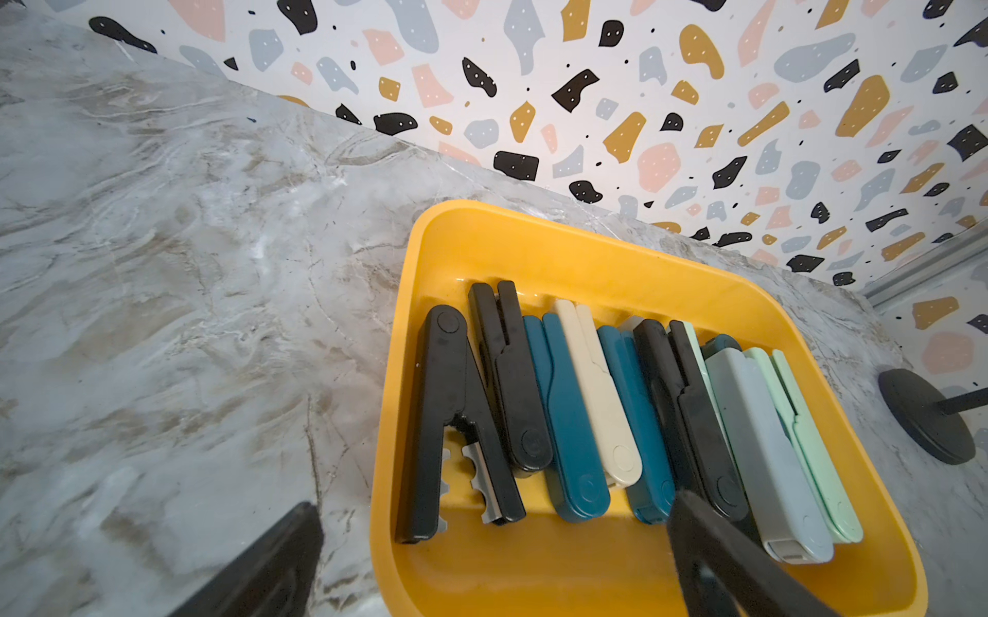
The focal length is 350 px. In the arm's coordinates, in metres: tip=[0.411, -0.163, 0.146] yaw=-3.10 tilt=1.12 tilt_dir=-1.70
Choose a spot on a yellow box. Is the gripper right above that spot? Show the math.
Yellow box: pixel (536, 566)
Where the gripper would land: (414, 553)
Offset right in the image ≈ 0.075 m
Offset up in the image ≈ -0.005 m
Image right, in the arm's axes = (cos(yaw), sin(yaw)) = (cos(-3.10), sin(-3.10)) = (-0.999, -0.042)
Image up, in the arm's axes = (-sin(yaw), cos(yaw)) = (0.042, -0.999)
Move = offset right · image right + offset up · image up = 0.075 · (-0.999, -0.042) + (-0.005) · (0.042, -0.999) = (-0.075, 0.002) m
Target = tip + move = (0.411, -0.163) + (-0.075, 0.002) = (0.336, -0.161) m
Distance to move = √((-0.075)² + 0.002²) = 0.075 m
Lined up (within 0.02 m)? 0.075 ≥ 0.02, so no
